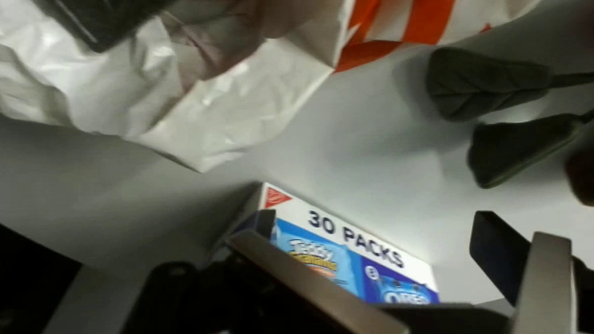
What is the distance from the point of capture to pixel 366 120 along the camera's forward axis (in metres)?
0.314

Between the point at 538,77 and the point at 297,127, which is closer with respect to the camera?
the point at 538,77

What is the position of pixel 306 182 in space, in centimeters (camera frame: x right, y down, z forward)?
(1.0, 1.6, 36.8)

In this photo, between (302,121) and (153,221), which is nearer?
(302,121)

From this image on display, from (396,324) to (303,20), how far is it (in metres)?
0.190

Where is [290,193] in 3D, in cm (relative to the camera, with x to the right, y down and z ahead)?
(-0.7, 2.8, 37.9)

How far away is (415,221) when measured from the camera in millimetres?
389

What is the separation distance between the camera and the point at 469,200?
1.185 ft

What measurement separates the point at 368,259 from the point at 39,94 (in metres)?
0.307

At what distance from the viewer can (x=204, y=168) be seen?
22.2 cm

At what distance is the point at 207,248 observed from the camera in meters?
0.457

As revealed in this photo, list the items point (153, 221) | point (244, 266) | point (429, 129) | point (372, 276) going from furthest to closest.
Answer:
point (153, 221)
point (372, 276)
point (429, 129)
point (244, 266)

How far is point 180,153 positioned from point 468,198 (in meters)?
0.283

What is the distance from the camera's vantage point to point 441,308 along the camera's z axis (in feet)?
0.307

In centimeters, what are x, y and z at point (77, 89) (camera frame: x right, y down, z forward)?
(-14.7, -5.2, 25.1)

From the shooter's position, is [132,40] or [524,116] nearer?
[132,40]

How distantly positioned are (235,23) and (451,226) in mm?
295

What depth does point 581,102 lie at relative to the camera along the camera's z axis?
280 millimetres

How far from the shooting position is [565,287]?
0.092 m

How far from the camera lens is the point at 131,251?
0.479 metres

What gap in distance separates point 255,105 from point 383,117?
5.27 inches

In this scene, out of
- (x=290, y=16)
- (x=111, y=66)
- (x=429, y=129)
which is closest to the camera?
(x=290, y=16)

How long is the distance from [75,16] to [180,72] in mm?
69
